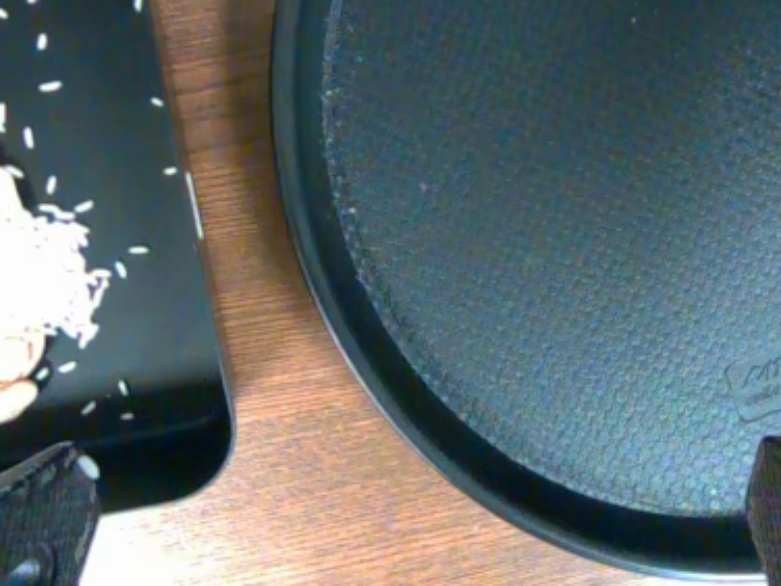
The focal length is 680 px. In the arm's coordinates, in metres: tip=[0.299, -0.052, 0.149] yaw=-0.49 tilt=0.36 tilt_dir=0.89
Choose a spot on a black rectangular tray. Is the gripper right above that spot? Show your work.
Black rectangular tray: pixel (158, 115)
Spot straight below the gripper: (393, 289)
Offset right in the picture ≈ -0.083 m
Offset up in the picture ≈ 0.062 m
Picture right, in the arm's axes = (cos(yaw), sin(yaw)) = (cos(-0.49), sin(-0.49)) = (0.882, -0.471)
Picture up, in the arm's axes = (-sin(yaw), cos(yaw)) = (0.471, 0.882)
Move = offset right · picture right + offset up · picture up = -0.083 · (0.882, -0.471) + 0.062 · (0.471, 0.882) = (-0.044, 0.094) m
Goal = tip + move = (0.299, -0.052) + (-0.044, 0.094) = (0.255, 0.042) m
Length of the move = √((-0.044)² + 0.094²) = 0.104 m
Lined up (within 0.02 m)? 0.104 ≥ 0.02, so no
